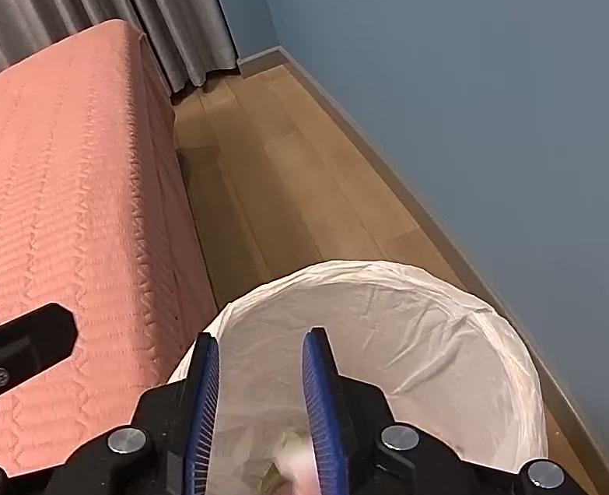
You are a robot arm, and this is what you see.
Is the spot at <471, 174> out past 140cm from the camera? Answer: No.
Estimate the true distance between the spot at <38, 279> and the spot at <420, 15>. Use cm. Answer: 64.4cm.
What is the Euclidean distance between the spot at <284, 178> and the spot at <379, 433>? Use cm. Answer: 121.9cm.
Give me the direct distance from the spot at <471, 174> to the spot at <308, 176>. Use cm. Answer: 56.9cm.
Please identify which of the spot at <308, 176> and the spot at <410, 222> is nearest the camera. Answer: The spot at <410, 222>.
Let me know whether the spot at <38, 279> is farther from the camera than 20cm. Answer: Yes.
